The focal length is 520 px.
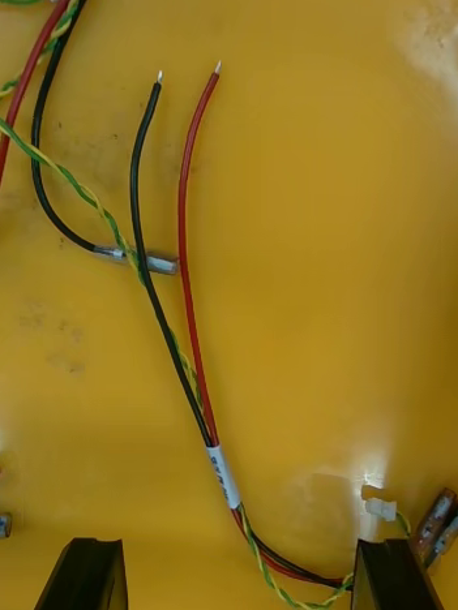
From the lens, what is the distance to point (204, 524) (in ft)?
0.54

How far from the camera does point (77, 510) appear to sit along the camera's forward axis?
16.2 centimetres

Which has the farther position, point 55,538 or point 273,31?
point 55,538

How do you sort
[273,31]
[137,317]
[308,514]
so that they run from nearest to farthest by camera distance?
[273,31], [137,317], [308,514]

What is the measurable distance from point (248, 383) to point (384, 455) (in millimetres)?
49

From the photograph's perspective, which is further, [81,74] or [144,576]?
[144,576]

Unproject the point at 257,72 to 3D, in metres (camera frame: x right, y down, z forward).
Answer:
(0.007, -0.056, 0.123)

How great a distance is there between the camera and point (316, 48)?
4.78 inches

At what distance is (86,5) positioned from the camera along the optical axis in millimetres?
118

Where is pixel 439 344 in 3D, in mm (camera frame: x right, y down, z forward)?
(60, 11, 145)

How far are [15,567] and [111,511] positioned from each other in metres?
0.04

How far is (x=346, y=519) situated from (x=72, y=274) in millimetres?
114

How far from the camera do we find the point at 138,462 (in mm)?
156

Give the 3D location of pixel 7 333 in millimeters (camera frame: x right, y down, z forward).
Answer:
(-61, 8, 143)

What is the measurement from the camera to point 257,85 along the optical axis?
0.12 m

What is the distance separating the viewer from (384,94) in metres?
0.12

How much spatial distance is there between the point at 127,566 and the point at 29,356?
7.9 centimetres

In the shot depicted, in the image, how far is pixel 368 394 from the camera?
0.15m

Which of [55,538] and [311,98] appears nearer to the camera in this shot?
[311,98]

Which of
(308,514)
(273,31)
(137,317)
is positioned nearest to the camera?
(273,31)

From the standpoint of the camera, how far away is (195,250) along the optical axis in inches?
5.36

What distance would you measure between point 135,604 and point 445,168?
0.550ft
